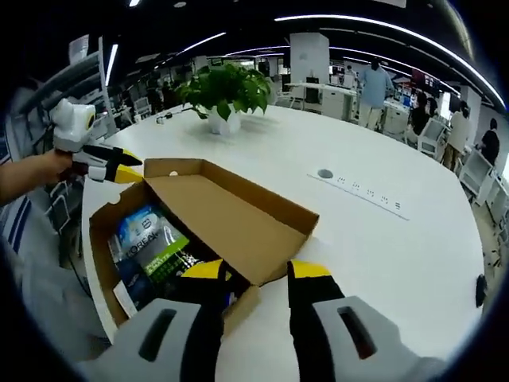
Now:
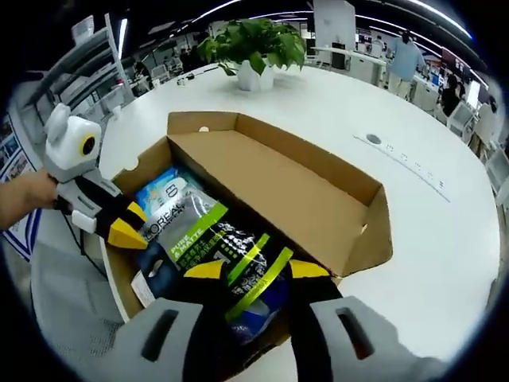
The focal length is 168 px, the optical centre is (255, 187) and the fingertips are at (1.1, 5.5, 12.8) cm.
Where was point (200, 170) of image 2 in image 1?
[167, 210]
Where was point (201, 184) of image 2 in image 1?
[169, 220]
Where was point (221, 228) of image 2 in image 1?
[183, 254]
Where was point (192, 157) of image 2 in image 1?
[161, 199]
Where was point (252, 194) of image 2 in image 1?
[207, 232]
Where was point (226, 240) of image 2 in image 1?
[185, 263]
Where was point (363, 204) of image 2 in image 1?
[301, 233]
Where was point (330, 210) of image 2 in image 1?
[264, 239]
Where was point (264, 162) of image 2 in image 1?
[218, 203]
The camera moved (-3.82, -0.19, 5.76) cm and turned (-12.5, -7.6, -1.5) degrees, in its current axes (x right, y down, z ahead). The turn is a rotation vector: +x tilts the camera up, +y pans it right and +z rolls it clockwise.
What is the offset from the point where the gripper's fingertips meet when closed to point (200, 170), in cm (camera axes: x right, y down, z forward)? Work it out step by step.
In image 1: (167, 210)
Lens distortion: small
With the camera's turn undone = (167, 210) rotated by (12.5, 7.6, 1.5) degrees = (194, 171)
Parallax in x = 194 - 200 = -6 px, too small to triangulate
Estimated depth ≈ 18.6 cm
Right of the camera ≈ -6.4 cm
Down from the camera ≈ -2.0 cm
Offset = (right, down, depth) - fingertips = (-6.4, -2.0, 18.6) - (1.1, 5.5, 12.8) = (-7.5, -7.5, 5.8) cm
Is that point where the fingertips would close? no
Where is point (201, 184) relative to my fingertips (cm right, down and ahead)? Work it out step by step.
In image 1: (169, 220)
Lens distortion: too large to triangulate
Estimated depth ≈ 20.7 cm
Right of the camera ≈ -6.9 cm
Down from the camera ≈ -0.5 cm
Offset = (right, down, depth) - fingertips = (-6.9, -0.5, 20.7) - (1.1, 5.5, 12.8) = (-8.0, -6.0, 7.9) cm
Is that point where the fingertips would close? no
